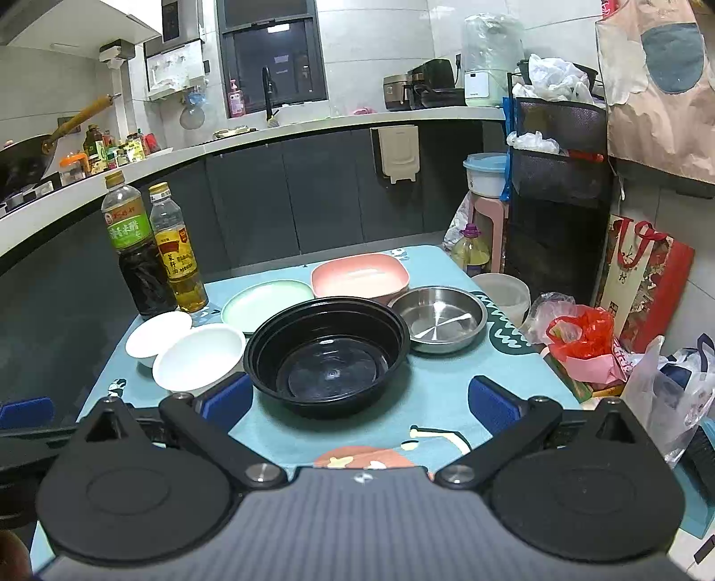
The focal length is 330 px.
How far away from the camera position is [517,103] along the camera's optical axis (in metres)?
0.810

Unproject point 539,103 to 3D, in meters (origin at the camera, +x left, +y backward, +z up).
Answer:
(-0.507, -0.726, 0.545)

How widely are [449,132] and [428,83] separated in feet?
0.948

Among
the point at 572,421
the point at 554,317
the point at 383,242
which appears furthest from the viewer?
the point at 383,242

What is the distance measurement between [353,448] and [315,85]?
2.195 metres

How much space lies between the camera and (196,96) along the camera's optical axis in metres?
1.591

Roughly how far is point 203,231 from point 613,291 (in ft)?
5.292

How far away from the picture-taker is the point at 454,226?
149.0 cm

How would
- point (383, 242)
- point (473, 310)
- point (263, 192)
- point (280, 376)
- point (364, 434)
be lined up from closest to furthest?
point (364, 434)
point (280, 376)
point (473, 310)
point (263, 192)
point (383, 242)

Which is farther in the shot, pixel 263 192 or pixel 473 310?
pixel 263 192

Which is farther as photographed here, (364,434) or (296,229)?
(296,229)

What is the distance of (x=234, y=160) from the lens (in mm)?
1441

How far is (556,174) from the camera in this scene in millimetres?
765

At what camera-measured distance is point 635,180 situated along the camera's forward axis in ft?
2.333

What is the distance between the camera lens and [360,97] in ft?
6.126

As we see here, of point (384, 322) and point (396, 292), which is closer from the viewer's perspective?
point (384, 322)

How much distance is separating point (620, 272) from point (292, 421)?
3.258ft

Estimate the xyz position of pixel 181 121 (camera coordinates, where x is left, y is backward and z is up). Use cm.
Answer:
(109.0, -160.7, 106.3)

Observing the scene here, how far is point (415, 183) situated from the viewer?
1646mm

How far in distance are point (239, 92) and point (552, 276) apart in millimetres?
2027

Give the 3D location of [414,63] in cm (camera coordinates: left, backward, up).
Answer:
(-36.4, -180.3, 155.6)

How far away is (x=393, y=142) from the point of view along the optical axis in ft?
4.654

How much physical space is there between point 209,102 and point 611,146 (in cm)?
212.1
